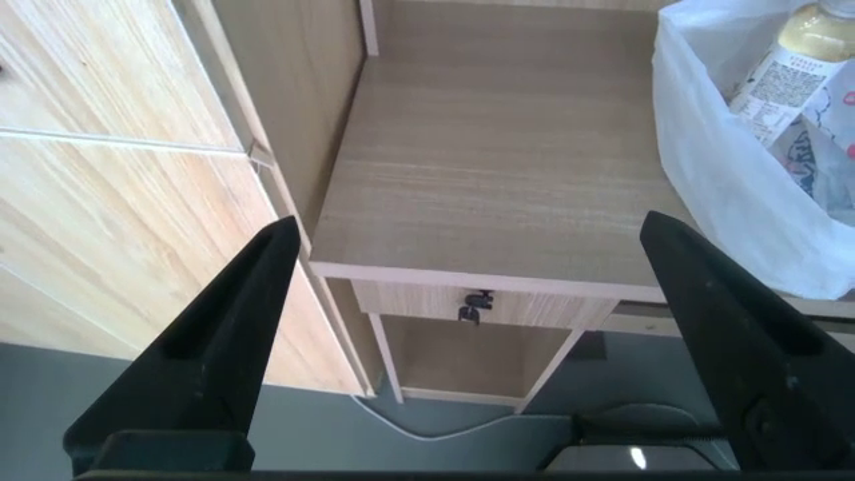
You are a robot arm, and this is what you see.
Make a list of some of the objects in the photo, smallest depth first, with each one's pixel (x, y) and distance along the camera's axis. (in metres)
1. wooden drawer: [124, 68], 0.285 m
2. light wood cabinet: [143, 144], 0.347 m
3. white plastic bag: [732, 187], 0.385 m
4. clear plastic bottle: [818, 39], 0.394 m
5. light wood cabinet: [497, 175], 0.480 m
6. wooden drawer: [404, 299], 0.507 m
7. wooden drawer: [103, 246], 0.508 m

